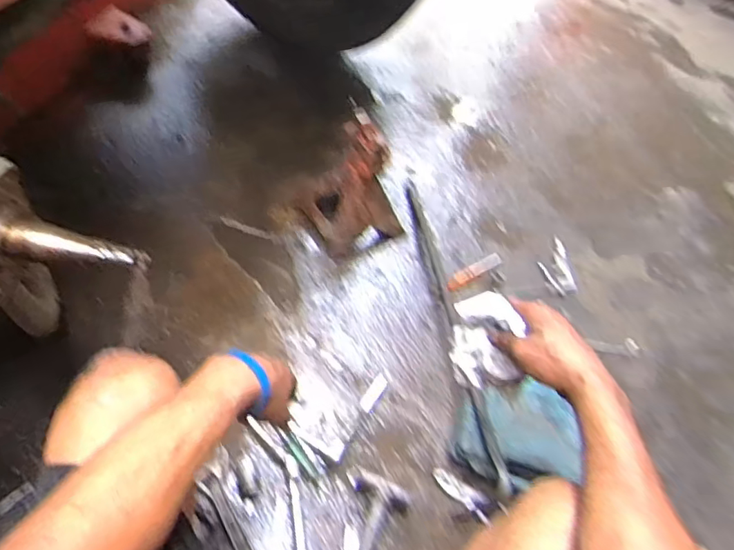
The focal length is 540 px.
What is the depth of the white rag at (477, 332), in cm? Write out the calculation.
Edges: (490, 290), (490, 384)
Actual span ~ 10.8 cm
Span in pixels = 384 - 290 = 94 px
Depth = focal length * actual span / span in pixels = 540 * 10.8 / 94 = 62.0 cm
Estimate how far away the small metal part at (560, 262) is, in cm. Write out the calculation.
Edges: (554, 236), (571, 294)
Actual span ~ 13.4 cm
Span in pixels = sqrt((571 - 554)**2 + (294 - 236)**2) = 60 px
Depth = focal length * actual span / span in pixels = 540 * 13.4 / 60 = 120.6 cm
